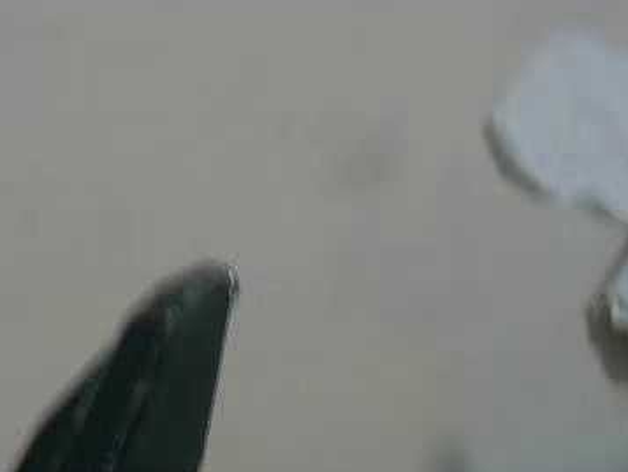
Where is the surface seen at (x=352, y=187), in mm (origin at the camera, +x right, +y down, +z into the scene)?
(14, -17, 247)

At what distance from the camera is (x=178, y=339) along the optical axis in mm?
88

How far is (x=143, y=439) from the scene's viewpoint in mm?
77

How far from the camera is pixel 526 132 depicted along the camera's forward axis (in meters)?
0.264

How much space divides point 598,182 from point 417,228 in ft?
0.228

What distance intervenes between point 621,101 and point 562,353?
0.123 metres

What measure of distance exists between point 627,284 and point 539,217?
39 mm

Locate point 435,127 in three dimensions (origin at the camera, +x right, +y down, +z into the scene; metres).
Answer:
(0.046, -0.041, 0.267)

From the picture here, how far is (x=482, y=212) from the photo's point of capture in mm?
240

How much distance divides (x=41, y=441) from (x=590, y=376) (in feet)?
0.548

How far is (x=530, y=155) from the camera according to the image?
0.841 feet

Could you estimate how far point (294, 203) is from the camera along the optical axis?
0.242 metres

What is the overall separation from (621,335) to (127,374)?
17.1cm

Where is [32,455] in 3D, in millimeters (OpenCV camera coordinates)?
(-27, 21, 75)

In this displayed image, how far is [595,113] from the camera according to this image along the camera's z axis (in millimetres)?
270

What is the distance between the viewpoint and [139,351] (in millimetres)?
84

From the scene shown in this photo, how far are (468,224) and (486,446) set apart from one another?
0.075m

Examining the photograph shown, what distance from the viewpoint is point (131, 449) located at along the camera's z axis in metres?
0.074
